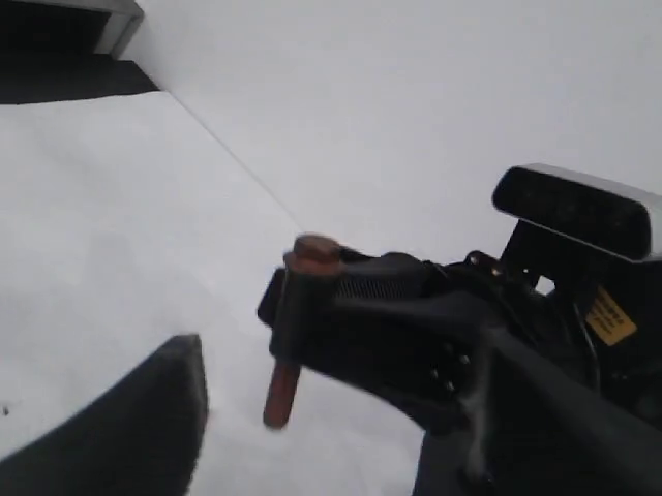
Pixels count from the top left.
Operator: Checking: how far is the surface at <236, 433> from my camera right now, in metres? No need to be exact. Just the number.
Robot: 0.46
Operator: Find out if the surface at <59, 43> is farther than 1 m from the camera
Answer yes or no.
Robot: no
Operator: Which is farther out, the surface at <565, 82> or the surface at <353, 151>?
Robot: surface at <353, 151>
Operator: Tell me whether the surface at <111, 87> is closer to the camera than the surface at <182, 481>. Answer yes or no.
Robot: no
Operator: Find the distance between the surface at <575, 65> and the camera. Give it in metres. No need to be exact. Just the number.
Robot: 0.57
